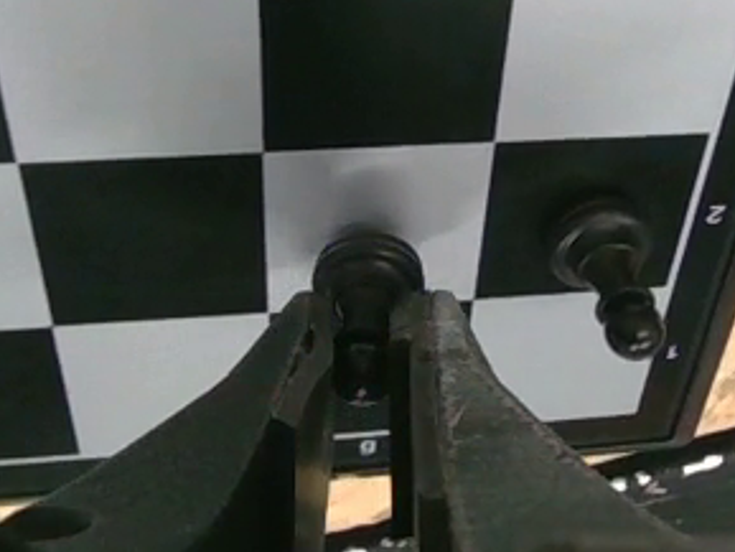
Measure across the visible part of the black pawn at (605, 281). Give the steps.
Actual size ≈ 2.2 cm
Edges: (594, 203), (615, 351)
Apparent size = √((615 - 594)² + (351 - 203)²) = 149 px
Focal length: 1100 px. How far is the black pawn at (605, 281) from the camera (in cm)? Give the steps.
Distance = focal length × actual size / apparent size = 1100 × 2.2 / 149 = 16.2 cm
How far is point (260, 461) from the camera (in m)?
0.087
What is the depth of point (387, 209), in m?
0.156
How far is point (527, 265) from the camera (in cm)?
16.8
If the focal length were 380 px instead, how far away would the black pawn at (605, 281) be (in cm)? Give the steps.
Distance = focal length × actual size / apparent size = 380 × 2.2 / 149 = 5.6 cm
